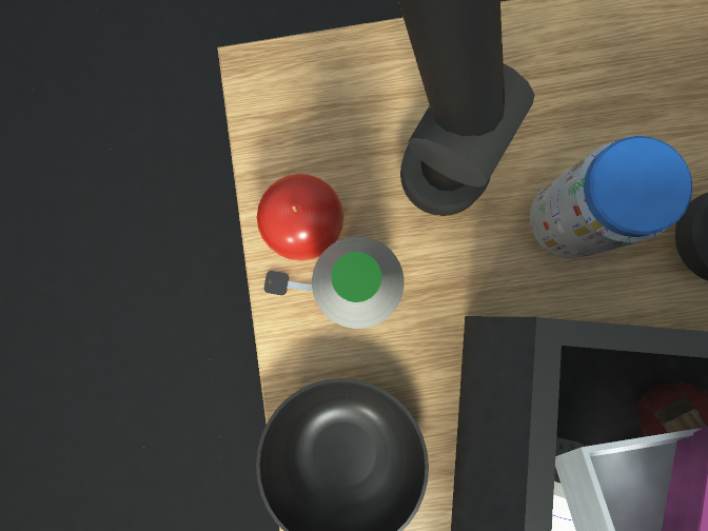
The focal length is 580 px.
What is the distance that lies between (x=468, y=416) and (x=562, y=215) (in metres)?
0.175

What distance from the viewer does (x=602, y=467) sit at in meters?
0.382

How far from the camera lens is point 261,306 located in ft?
1.724

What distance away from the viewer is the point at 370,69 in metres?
0.542

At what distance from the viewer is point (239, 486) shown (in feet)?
4.193

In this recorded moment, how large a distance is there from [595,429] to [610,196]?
0.228 metres

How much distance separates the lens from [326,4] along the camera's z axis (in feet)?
4.489

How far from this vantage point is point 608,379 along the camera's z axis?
51.0cm

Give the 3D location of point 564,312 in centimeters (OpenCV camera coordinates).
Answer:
(18.8, 4.2, 51.9)

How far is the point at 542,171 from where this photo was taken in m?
0.530

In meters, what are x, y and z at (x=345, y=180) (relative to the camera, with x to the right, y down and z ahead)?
(-0.008, -0.079, 0.533)

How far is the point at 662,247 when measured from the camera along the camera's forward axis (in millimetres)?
522

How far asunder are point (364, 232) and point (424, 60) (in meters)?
0.252

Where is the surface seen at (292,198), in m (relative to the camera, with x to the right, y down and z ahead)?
(-0.050, -0.054, 0.464)

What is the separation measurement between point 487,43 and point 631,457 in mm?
287

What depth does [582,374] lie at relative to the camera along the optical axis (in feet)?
1.676

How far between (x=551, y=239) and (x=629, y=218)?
0.104 meters

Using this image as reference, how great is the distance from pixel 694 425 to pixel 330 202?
318mm
